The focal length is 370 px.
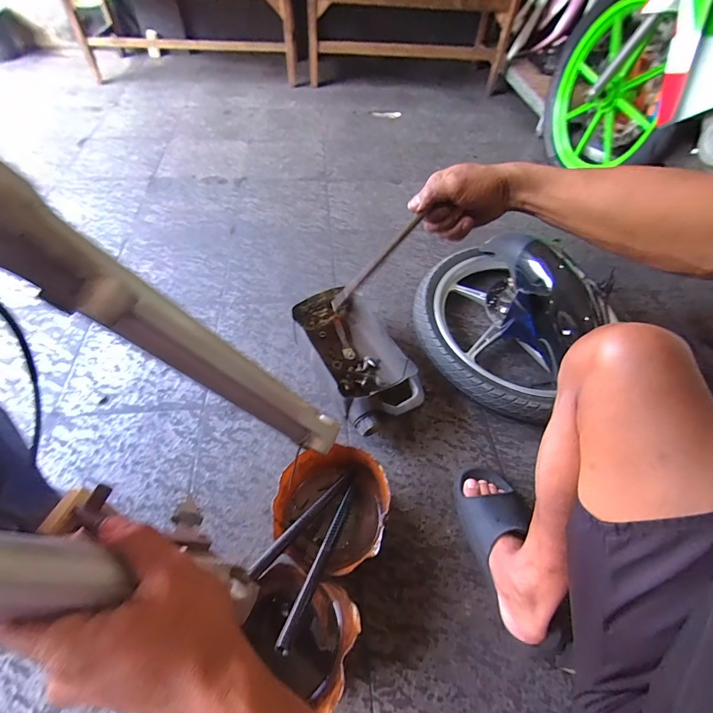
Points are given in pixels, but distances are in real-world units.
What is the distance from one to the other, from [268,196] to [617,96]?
1.148 m

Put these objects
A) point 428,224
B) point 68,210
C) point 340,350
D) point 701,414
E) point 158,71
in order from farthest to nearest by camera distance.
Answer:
point 158,71, point 68,210, point 340,350, point 428,224, point 701,414

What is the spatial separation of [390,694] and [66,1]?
7.764 feet

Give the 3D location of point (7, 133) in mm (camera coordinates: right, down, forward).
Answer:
(-1293, -827, 1359)

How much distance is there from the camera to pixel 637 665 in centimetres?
35.7

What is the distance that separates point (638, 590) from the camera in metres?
0.360

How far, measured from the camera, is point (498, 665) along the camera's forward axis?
54.5 centimetres

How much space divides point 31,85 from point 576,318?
7.609 ft

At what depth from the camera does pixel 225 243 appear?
1073mm

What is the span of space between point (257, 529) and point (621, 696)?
51.7 cm

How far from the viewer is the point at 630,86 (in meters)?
1.133

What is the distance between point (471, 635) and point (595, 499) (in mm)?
339

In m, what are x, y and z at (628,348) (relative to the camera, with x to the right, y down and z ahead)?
(0.276, -0.008, 0.373)

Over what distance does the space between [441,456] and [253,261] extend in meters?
0.722

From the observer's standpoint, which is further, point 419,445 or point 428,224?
point 419,445

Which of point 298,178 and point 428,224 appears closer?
point 428,224

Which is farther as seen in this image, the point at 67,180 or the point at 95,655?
the point at 67,180

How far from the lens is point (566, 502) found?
433mm

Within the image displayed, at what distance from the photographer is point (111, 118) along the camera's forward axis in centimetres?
148.1

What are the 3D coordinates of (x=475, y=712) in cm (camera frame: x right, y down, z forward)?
(16.8, 50.1, 51.6)

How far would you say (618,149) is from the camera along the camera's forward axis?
1.228 meters

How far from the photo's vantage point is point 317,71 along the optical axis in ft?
5.726

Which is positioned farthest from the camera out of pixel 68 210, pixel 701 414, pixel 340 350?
pixel 68 210
